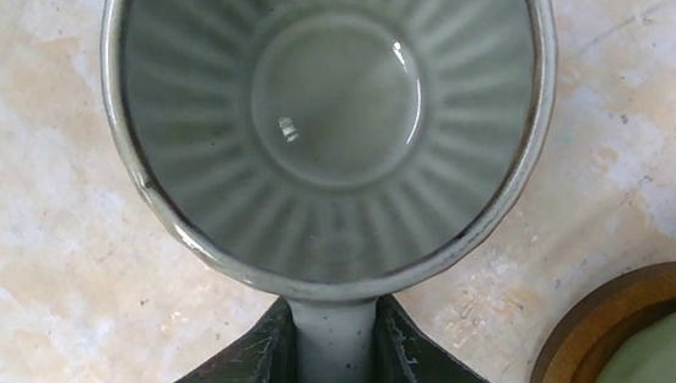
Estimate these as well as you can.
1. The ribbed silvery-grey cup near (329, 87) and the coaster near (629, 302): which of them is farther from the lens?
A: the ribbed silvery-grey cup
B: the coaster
B
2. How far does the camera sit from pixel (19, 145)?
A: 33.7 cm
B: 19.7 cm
B
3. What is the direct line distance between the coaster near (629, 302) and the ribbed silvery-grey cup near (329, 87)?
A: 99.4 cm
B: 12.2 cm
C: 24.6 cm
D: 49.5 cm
B
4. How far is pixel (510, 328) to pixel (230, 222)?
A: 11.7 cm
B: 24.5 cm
A
